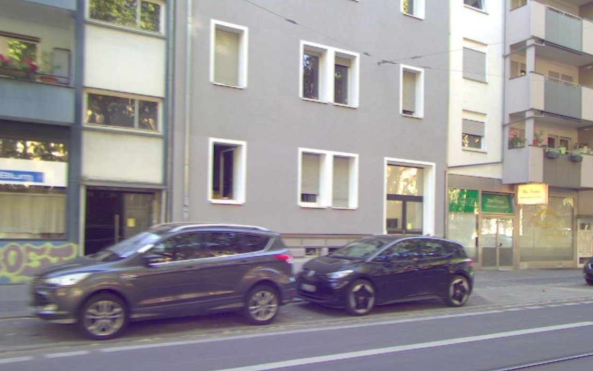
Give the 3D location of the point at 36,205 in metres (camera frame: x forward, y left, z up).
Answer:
(13.36, 6.68, -0.51)

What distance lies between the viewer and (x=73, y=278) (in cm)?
751

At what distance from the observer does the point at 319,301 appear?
435 inches

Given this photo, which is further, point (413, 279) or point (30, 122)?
point (30, 122)

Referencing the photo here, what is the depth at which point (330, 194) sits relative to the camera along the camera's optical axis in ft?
57.9

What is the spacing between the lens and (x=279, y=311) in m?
9.89

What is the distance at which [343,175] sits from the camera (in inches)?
708

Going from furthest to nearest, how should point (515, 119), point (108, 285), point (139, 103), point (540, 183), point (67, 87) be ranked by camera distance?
1. point (515, 119)
2. point (540, 183)
3. point (139, 103)
4. point (67, 87)
5. point (108, 285)

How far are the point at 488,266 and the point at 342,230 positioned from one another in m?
7.22

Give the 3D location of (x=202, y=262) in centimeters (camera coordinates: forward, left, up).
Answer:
(848, 154, -122)

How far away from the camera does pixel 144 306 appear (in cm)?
792

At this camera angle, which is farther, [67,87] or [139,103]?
[139,103]

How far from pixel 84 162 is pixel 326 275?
24.4ft

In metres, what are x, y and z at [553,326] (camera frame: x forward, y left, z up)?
(8.39, -4.25, -2.23)

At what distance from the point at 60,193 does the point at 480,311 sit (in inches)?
420

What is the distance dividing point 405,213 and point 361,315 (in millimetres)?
11204

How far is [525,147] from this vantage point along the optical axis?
20497 mm

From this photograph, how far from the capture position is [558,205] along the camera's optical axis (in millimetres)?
24070

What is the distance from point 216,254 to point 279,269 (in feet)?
4.10

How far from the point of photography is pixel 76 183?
44.0 ft

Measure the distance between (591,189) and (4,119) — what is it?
25.1 m

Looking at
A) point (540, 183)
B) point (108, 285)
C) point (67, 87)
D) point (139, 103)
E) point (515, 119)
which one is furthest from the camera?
point (515, 119)

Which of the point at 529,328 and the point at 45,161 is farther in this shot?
the point at 45,161
